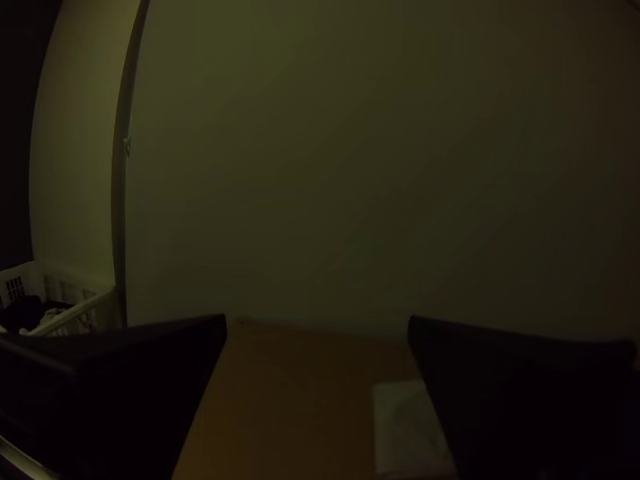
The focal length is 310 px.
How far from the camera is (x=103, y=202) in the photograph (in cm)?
74.8

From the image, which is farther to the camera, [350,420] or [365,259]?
[365,259]

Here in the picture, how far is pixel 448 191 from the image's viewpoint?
2.064ft

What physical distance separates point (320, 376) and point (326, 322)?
7.61 inches

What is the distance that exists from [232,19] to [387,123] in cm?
47.5

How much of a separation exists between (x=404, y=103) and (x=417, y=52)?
137 mm

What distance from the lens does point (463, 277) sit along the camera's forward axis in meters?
0.658

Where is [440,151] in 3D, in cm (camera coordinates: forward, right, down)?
(61.5, 26.1, -19.3)

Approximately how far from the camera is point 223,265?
0.719m

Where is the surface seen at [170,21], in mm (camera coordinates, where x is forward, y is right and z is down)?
(621, -411, -609)

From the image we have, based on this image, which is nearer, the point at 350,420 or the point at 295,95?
the point at 350,420

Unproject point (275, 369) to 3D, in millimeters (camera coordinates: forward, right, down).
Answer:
(536, -83, 242)

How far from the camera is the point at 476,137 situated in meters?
0.598

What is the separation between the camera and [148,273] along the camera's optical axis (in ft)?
2.483

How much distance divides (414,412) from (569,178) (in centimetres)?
66.1

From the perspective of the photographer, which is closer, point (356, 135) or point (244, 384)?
point (244, 384)

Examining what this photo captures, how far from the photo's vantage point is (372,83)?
0.604 m

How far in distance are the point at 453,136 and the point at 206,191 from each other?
1.894ft

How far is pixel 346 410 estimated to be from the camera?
44.0 cm

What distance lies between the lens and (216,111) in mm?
655

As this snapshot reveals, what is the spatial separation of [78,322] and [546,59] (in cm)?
141.5
